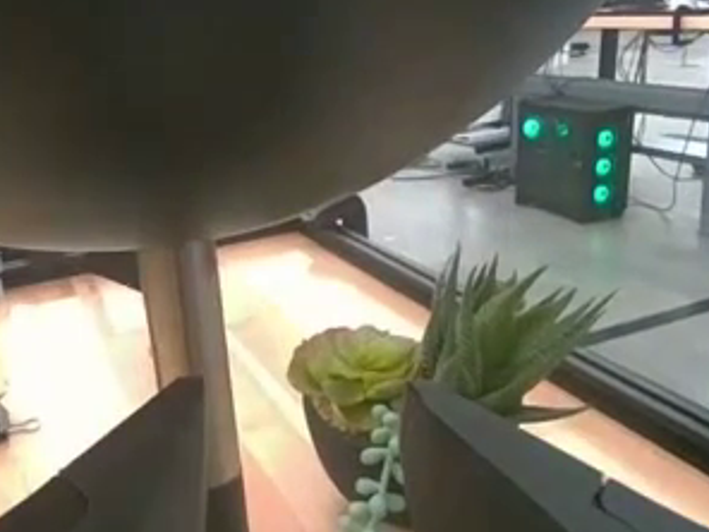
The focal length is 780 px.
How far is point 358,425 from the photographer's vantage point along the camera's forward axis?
0.362 metres

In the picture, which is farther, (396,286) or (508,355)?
(396,286)

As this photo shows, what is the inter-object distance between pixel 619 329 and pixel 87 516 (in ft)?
7.989

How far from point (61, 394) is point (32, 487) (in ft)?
0.357

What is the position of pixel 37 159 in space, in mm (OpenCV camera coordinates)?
(-35, -12, 83)

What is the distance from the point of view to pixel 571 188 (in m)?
3.337

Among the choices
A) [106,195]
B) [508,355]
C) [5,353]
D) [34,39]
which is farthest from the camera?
[5,353]

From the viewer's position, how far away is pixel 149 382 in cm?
52.8

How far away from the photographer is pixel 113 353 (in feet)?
1.877

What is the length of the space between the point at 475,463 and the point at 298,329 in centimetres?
52.6

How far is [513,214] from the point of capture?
3.425m

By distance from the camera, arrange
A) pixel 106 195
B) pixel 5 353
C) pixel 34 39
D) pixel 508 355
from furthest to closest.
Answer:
1. pixel 5 353
2. pixel 508 355
3. pixel 106 195
4. pixel 34 39

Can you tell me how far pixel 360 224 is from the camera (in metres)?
0.829

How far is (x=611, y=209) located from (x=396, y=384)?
309.5 centimetres

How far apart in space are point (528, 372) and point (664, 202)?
335.9cm

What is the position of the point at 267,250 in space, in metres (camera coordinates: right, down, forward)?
(-0.091, -0.015, 0.790)

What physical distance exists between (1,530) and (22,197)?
0.044 m

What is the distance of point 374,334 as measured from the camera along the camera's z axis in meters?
0.405

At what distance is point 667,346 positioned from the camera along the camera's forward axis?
2.250 meters

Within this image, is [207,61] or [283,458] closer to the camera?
[207,61]

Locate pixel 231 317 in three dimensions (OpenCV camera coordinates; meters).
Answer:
(-0.102, 0.042, 0.631)

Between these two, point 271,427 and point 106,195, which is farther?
point 271,427

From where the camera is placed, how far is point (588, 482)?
0.077 meters
